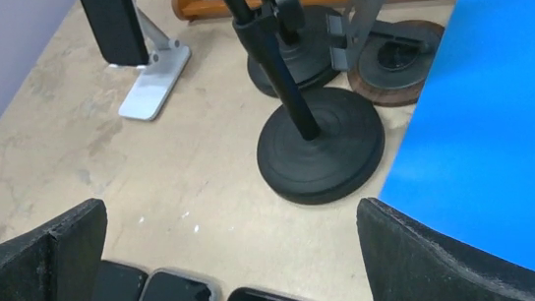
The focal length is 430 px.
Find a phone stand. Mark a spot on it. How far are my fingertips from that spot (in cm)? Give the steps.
Where the fingertips would meet: pixel (231, 207), depth ≈ 15.0 cm
Phone stand: pixel (155, 83), depth ≈ 52.5 cm
Forward = object depth - fingertip depth = 52.5 - 15.0 = 37.5 cm
Right of the fingertips ≈ -9.7 cm
Down from the fingertips ≈ -11.4 cm
Straight-line distance = √(forward² + right² + down²) = √(37.5² + (-9.7)² + (-11.4)²) = 40.4 cm
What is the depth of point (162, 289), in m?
0.369
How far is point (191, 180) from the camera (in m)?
0.431
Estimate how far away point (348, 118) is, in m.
0.356
